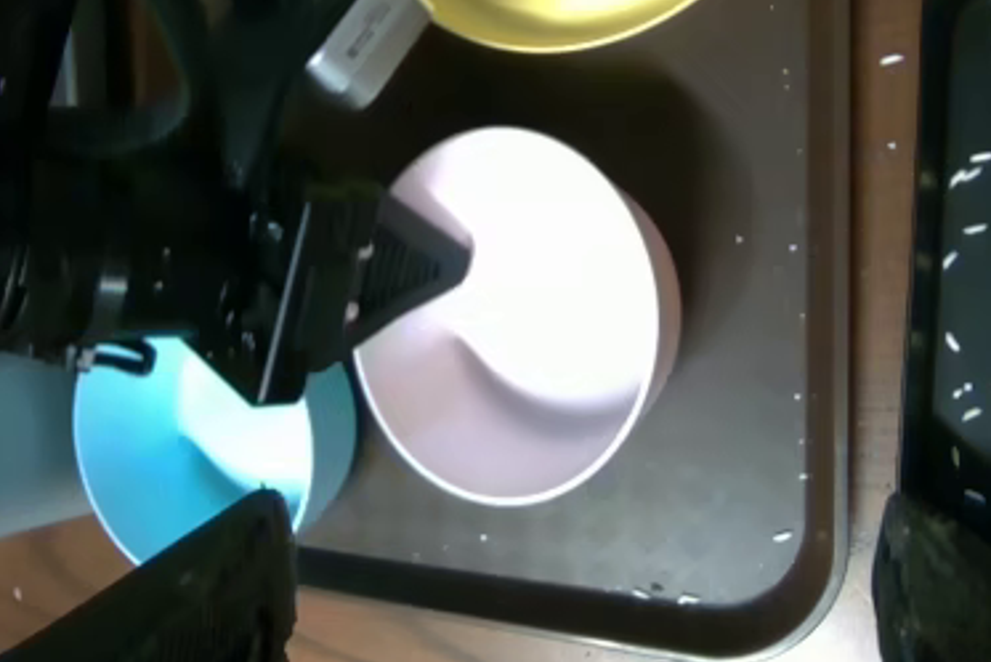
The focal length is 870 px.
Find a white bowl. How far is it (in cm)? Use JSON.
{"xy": [514, 376], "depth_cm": 32.3}
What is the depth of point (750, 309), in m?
0.300
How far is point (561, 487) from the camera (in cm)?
28.2
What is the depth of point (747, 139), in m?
0.299
